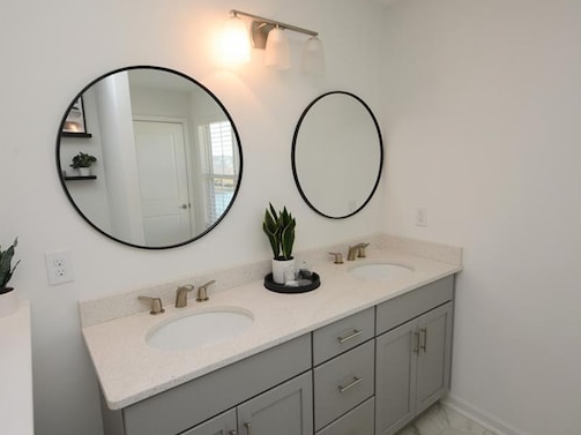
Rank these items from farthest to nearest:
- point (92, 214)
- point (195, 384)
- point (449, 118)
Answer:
point (449, 118) > point (92, 214) > point (195, 384)

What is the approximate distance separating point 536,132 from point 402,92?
0.78 meters

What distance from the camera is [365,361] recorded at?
1.53m

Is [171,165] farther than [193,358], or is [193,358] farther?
[171,165]

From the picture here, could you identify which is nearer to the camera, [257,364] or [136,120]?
[257,364]

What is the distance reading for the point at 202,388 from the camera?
1069 millimetres

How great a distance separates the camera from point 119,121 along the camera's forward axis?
4.47 ft

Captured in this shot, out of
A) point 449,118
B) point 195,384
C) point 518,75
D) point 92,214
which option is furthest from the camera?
point 449,118

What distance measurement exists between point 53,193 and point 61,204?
1.9 inches

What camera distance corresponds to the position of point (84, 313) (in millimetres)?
1315

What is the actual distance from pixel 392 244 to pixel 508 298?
716 mm

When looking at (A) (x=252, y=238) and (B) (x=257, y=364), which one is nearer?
(B) (x=257, y=364)

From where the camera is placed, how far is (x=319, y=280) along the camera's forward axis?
1688mm

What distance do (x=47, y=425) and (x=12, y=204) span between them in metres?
0.84

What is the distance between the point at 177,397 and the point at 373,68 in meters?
2.05

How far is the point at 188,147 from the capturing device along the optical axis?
1.54 metres

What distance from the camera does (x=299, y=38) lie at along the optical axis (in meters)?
1.81

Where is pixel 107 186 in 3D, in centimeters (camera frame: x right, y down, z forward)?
(-72, -12, 135)

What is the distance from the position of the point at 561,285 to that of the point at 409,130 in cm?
112

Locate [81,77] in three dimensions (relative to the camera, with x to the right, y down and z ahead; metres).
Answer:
(-0.77, -0.52, 1.25)

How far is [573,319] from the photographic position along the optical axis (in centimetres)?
155

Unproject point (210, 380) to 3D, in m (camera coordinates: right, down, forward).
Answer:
(-0.25, 0.51, 1.08)

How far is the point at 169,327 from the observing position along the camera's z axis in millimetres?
1393
